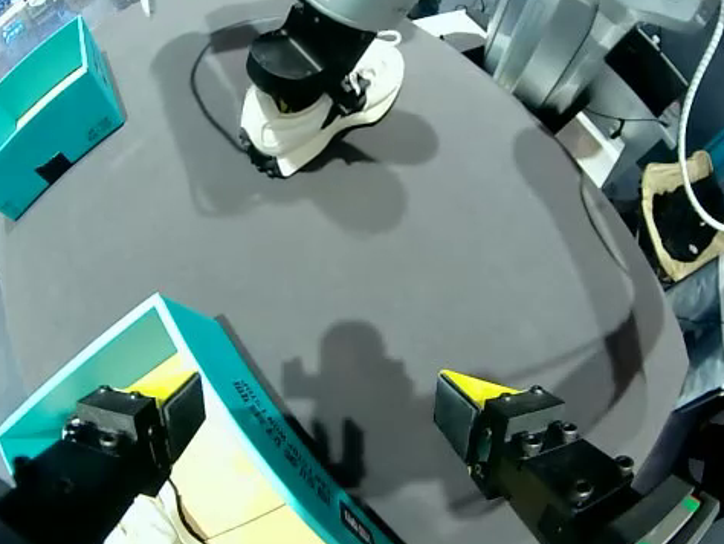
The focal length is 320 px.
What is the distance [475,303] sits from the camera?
37.7 cm

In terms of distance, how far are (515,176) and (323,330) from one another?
14.10 inches

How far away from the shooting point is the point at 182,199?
0.375 meters

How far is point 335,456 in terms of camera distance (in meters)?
0.312

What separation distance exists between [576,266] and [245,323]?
0.463 meters

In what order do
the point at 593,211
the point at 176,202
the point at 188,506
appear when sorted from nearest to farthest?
the point at 188,506 → the point at 176,202 → the point at 593,211

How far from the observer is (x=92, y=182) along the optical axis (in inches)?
14.45

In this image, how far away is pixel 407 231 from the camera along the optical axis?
15.51 inches

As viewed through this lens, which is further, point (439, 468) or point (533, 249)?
point (533, 249)

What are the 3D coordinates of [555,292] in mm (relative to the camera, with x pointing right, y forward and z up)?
(271, 394, -31)

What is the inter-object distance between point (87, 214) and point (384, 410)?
498mm

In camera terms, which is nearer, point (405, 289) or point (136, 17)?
point (405, 289)

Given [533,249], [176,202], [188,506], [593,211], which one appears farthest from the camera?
[593,211]

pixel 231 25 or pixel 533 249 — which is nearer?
pixel 533 249

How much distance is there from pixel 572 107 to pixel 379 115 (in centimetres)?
84.2

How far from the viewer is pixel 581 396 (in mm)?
356

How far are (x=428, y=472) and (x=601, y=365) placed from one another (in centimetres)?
29.9

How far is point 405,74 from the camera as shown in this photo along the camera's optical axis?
479 mm

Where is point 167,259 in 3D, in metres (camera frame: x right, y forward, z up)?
(-0.242, 0.352, 0.015)

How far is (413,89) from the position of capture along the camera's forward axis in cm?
46.9

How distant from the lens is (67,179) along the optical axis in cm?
36.3

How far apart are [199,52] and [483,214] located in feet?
1.941

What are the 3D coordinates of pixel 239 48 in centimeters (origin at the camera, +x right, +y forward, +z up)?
(-22.4, 47.1, 42.3)
